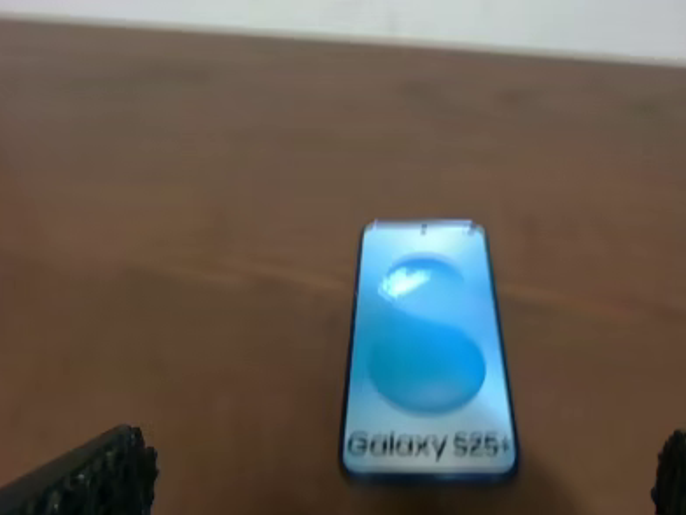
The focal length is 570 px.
Ignoring sideways offset, the phone at [427, 424] is ahead of the fingertips along the gripper's axis by 116 mm.
Centering the tool tip on the phone at [427, 424] calls for a sideways translation of 8 mm right.
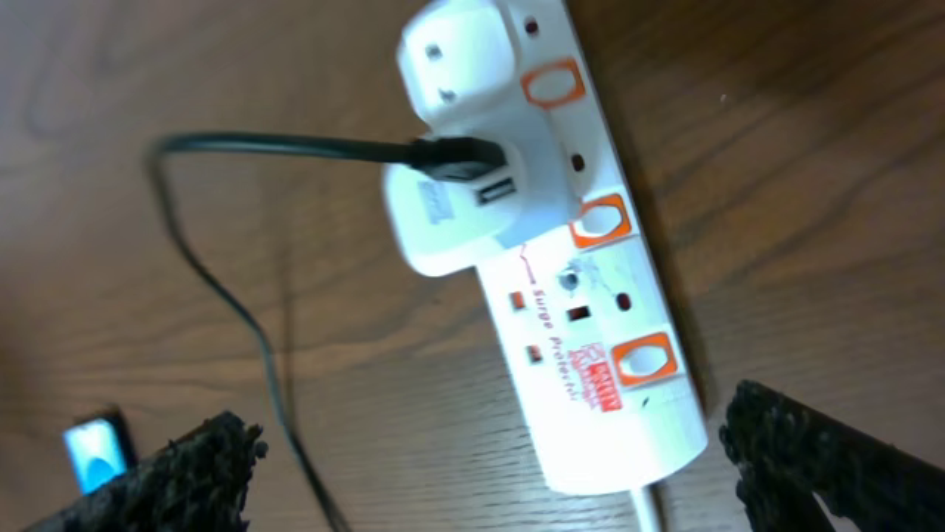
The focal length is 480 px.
Ignoring sideways offset, the phone at [99, 449] is ahead of the fingertips along the gripper's axis by 200 mm.
Centering the tool tip on the phone at [99, 449] calls for a sideways translation of 287 mm left.
